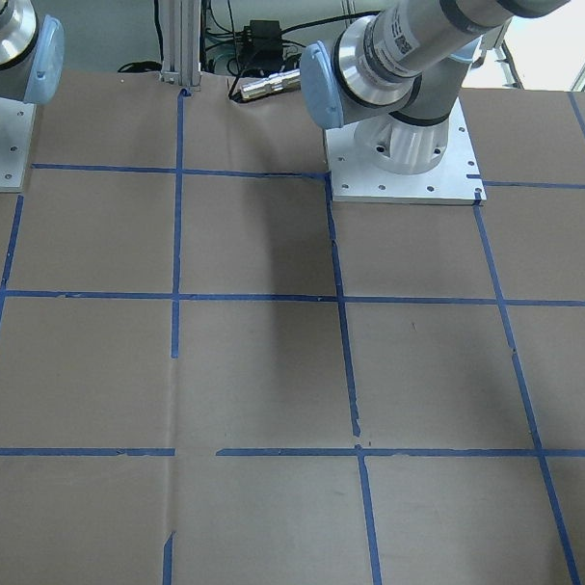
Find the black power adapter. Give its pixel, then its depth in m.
(265, 35), 2.249 m
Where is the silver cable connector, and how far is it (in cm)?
(277, 83), 117.6 cm
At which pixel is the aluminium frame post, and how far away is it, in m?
(179, 19), 1.092 m
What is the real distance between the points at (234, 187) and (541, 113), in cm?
59.0
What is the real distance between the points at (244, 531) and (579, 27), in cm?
231.0
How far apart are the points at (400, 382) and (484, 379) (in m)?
0.120
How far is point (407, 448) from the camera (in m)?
0.869
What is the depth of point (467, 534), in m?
0.817
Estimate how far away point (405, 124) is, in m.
1.043
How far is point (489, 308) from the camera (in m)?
0.987
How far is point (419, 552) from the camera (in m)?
0.803
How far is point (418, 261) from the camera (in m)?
1.027
